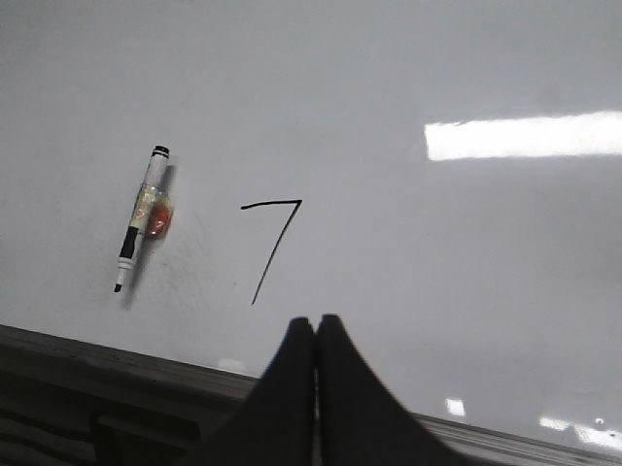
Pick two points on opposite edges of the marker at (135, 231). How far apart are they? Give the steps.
True size: about 13.6 cm
Opposite edges: (115, 291), (164, 147)
Size in pixels = sqrt((164 - 115)^2 + (291 - 147)^2) = 152 px
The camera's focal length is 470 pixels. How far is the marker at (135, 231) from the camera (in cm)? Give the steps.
Distance from the camera = focal length * true size / size in pixels = 470 * 13.6 / 152 = 42.1 cm
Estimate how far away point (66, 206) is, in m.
0.502
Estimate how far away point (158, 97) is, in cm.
50.3
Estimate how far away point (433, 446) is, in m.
0.064
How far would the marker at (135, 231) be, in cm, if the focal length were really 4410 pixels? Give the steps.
Distance from the camera = focal length * true size / size in pixels = 4410 * 13.6 / 152 = 394.6 cm
